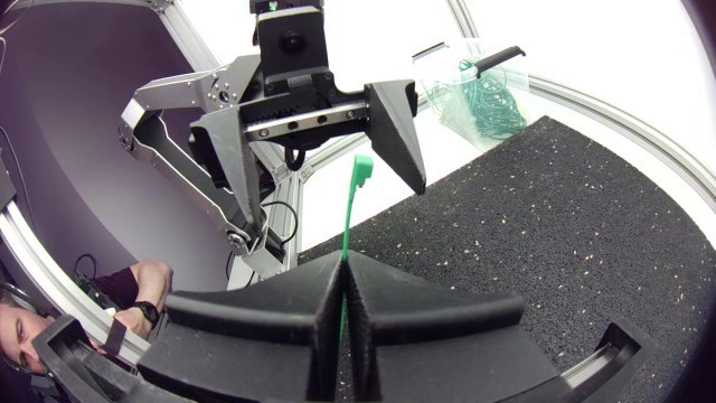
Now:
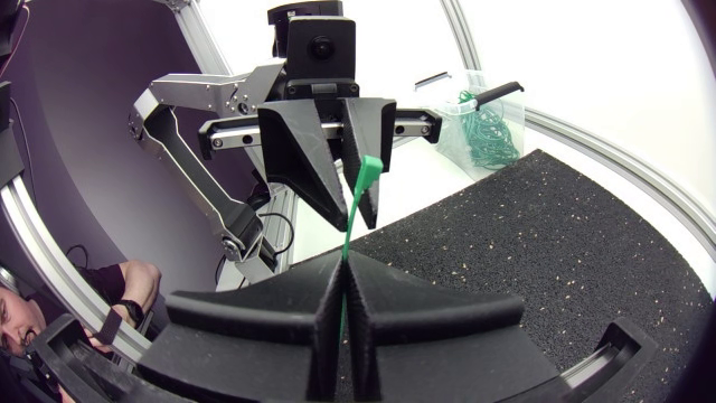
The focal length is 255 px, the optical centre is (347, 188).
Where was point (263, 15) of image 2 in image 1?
[245, 5]
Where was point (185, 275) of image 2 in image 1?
[196, 271]
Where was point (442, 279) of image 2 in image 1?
[454, 258]
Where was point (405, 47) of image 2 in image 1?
[399, 21]
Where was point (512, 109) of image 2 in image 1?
[515, 75]
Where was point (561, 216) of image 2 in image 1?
[574, 186]
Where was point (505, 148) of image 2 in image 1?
[510, 116]
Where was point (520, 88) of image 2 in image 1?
[522, 53]
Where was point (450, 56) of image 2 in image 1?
[444, 25]
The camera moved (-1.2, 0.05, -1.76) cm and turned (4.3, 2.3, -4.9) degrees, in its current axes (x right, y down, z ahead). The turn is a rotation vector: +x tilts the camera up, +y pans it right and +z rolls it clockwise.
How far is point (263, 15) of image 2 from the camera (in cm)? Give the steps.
Same point in image 1: (245, 5)
Lens distortion: too large to triangulate
Estimated depth ~ 58.7 cm
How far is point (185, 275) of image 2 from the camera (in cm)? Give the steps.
Same point in image 1: (196, 271)
Lens distortion: too large to triangulate
Estimated depth ~ 126.4 cm
